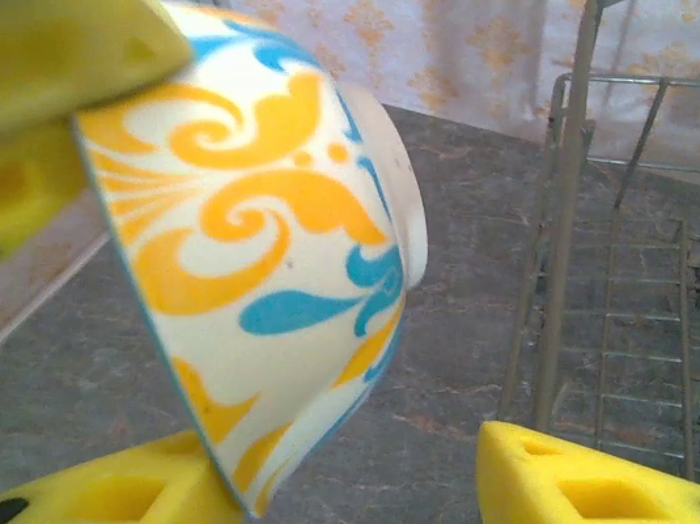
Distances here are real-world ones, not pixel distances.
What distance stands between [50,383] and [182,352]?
1.510ft

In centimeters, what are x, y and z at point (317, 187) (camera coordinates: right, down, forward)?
(-0.5, -1.2, 7.9)

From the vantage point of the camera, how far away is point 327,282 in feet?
0.26

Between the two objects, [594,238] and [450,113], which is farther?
[450,113]

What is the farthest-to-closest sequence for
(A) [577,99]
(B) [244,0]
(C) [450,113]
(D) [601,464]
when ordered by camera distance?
1. (B) [244,0]
2. (C) [450,113]
3. (A) [577,99]
4. (D) [601,464]

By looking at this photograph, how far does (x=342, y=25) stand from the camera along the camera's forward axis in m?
0.55

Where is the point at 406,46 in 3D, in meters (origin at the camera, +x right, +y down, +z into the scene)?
(0.058, -0.222, 0.519)

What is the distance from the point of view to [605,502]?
7.2cm

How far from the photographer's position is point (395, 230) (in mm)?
95

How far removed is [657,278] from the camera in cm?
40.0

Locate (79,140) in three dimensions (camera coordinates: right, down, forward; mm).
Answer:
(-33, -15, 63)

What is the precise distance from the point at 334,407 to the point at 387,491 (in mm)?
289

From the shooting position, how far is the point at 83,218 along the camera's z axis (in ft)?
1.91

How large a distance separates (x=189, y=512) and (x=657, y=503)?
60 millimetres

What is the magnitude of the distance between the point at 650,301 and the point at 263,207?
15.90 inches

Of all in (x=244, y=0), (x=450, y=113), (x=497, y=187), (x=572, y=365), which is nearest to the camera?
(x=572, y=365)

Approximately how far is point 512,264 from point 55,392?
1.330 feet

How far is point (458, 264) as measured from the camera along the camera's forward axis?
444 mm

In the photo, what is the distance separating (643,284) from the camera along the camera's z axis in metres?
0.40

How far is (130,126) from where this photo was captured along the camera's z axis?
66 mm

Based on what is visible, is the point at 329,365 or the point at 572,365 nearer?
the point at 329,365

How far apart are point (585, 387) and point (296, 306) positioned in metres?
0.35

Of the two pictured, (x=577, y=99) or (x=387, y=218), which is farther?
(x=577, y=99)
